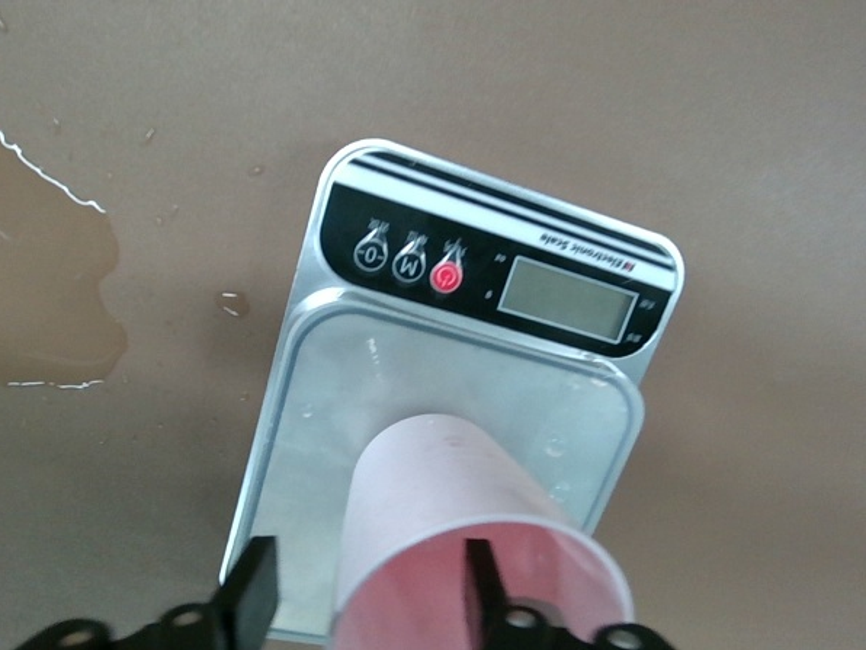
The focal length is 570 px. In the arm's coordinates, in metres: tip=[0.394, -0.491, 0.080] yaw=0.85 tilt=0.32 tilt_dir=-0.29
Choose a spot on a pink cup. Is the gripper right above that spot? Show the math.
Pink cup: at (435, 486)
Spot straight below the gripper: (361, 497)
Gap right in the image: about 0.020 m
Gap up in the image: about 0.024 m
Image right, in the arm's axes = (cos(yaw), sin(yaw)) = (cos(0.85), sin(0.85)) = (0.660, 0.751)
Image up, in the arm's axes = (-sin(yaw), cos(yaw)) = (-0.751, 0.660)
Move = gap right * image right + gap up * image up = 0.020 * (0.660, 0.751) + 0.024 * (-0.751, 0.660) = (-0.005, 0.031) m
Target = tip + move = (0.394, -0.491) + (-0.005, 0.031) = (0.389, -0.460) m
Length of the move = sqrt((-0.005)^2 + 0.031^2) = 0.031 m
Lined up (within 0.02 m)? 0.031 >= 0.02, so no
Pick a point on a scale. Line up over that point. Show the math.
Scale: at (456, 291)
Spot straight below the gripper: (361, 497)
Gap right in the image: about 0.042 m
Gap up in the image: about 0.062 m
Image right, in the arm's axes = (cos(yaw), sin(yaw)) = (cos(0.85), sin(0.85)) = (0.660, 0.751)
Image up, in the arm's axes = (-sin(yaw), cos(yaw)) = (-0.751, 0.660)
Move = gap right * image right + gap up * image up = 0.042 * (0.660, 0.751) + 0.062 * (-0.751, 0.660) = (-0.019, 0.072) m
Target = tip + move = (0.394, -0.491) + (-0.019, 0.072) = (0.375, -0.419) m
Length of the move = sqrt((-0.019)^2 + 0.072^2) = 0.074 m
Lined up before the move (within 0.02 m)? 0.074 >= 0.02, so no
